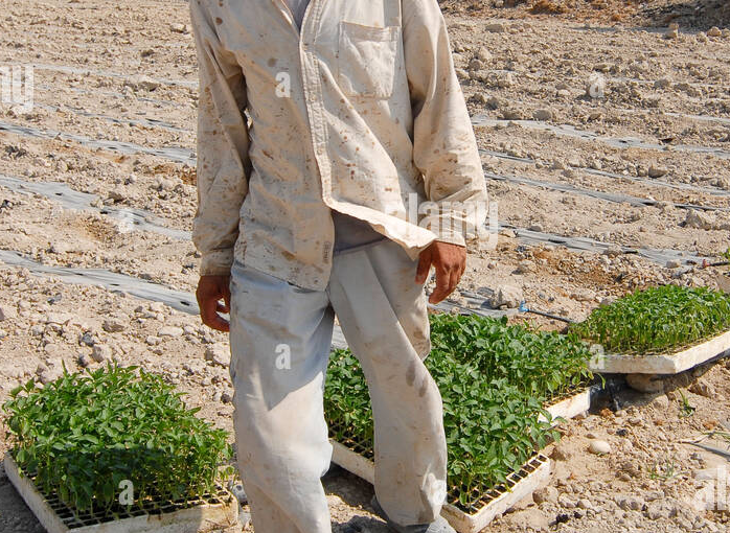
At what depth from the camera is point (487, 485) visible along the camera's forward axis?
3.21 m

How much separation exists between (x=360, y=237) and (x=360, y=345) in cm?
29

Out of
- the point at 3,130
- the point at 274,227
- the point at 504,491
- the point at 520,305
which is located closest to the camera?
the point at 274,227

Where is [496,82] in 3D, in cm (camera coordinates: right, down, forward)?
(151, -212, 1135)

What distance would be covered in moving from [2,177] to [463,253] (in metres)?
5.40

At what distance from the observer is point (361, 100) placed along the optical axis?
243cm

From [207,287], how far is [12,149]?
565cm

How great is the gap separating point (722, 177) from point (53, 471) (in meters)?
6.18

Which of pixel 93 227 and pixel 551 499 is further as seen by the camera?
pixel 93 227

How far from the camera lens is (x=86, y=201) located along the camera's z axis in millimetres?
6709

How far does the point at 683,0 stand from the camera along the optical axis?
20.9m

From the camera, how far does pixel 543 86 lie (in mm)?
11205

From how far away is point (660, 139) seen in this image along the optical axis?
30.3 feet

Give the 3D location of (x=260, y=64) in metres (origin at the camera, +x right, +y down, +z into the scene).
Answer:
(-0.24, -0.48, 2.39)

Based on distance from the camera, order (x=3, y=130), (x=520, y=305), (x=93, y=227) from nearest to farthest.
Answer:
(x=520, y=305), (x=93, y=227), (x=3, y=130)

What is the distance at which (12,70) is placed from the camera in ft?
38.5

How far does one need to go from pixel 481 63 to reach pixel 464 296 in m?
7.66

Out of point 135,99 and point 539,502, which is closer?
point 539,502

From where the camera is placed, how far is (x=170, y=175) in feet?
24.2

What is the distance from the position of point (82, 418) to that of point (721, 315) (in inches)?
111

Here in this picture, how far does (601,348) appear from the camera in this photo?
4.27 metres

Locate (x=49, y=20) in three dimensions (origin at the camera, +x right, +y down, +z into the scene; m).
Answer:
(-5.11, -4.01, 16.66)

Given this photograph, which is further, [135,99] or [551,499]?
[135,99]
